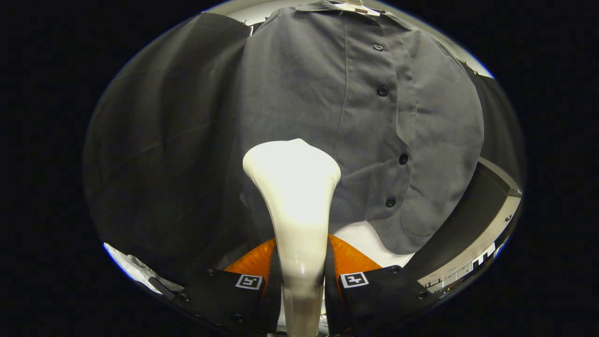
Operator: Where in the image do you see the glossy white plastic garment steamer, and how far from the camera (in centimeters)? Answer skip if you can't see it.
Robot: 295,187, 12.6 cm
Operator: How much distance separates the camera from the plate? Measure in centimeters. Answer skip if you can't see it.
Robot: skip
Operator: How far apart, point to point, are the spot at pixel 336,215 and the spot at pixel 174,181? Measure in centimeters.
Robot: 66.3 cm
